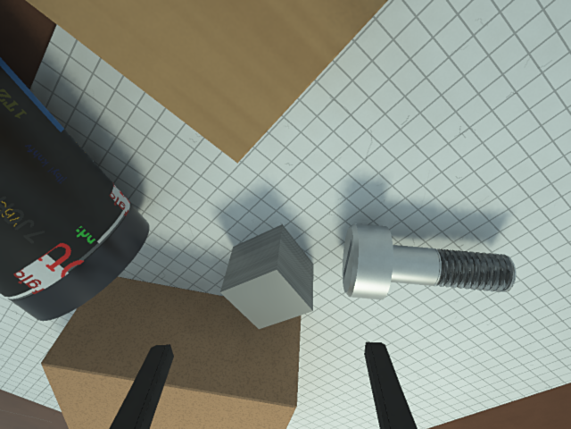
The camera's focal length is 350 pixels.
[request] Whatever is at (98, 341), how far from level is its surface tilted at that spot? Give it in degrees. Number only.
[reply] 90
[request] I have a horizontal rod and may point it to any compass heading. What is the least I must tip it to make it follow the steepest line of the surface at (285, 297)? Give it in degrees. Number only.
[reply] 0
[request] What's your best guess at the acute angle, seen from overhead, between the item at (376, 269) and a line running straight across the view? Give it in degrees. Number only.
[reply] 3
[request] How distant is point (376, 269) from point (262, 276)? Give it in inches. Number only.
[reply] 2.1
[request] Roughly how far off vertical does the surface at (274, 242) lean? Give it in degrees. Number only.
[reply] 0
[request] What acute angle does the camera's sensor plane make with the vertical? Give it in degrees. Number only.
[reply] 53
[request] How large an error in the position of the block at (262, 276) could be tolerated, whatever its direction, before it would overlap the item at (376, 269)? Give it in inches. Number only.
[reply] 0.7
